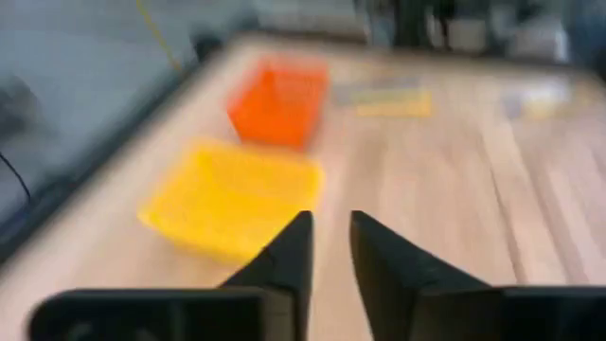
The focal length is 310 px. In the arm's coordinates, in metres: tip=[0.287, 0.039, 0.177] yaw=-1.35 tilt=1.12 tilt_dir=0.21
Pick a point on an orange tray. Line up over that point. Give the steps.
Orange tray: pixel (268, 122)
Where the gripper would land: below the picture
Gap right in the picture ≈ -0.055 m
Gap up in the picture ≈ 0.262 m
Picture right, in the arm's axes = (cos(yaw), sin(yaw)) = (cos(-1.35), sin(-1.35)) = (0.219, -0.976)
Picture up, in the arm's axes = (-sin(yaw), cos(yaw)) = (0.976, 0.219)
Move = gap right × picture right + gap up × picture up = -0.055 × (0.219, -0.976) + 0.262 × (0.976, 0.219) = (0.244, 0.111) m
Goal = tip + move = (0.287, 0.039) + (0.244, 0.111) = (0.531, 0.150) m
Distance to move = √(0.244² + 0.111²) = 0.268 m
Lined up to begin with (within 0.02 m)? 0.268 ≥ 0.02, so no
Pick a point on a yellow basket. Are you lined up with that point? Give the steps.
Yellow basket: pixel (237, 189)
Where the gripper would land: below the picture
Gap right in the picture ≈ -0.088 m
Gap up in the picture ≈ 0.182 m
Picture right, in the arm's axes = (cos(yaw), sin(yaw)) = (cos(-1.35), sin(-1.35)) = (0.219, -0.976)
Picture up, in the arm's axes = (-sin(yaw), cos(yaw)) = (0.976, 0.219)
Move = gap right × picture right + gap up × picture up = -0.088 × (0.219, -0.976) + 0.182 × (0.976, 0.219) = (0.158, 0.126) m
Goal = tip + move = (0.287, 0.039) + (0.158, 0.126) = (0.445, 0.165) m
Distance to move = √(0.158² + 0.126²) = 0.202 m
Lined up (within 0.02 m)? 0.202 ≥ 0.02, so no
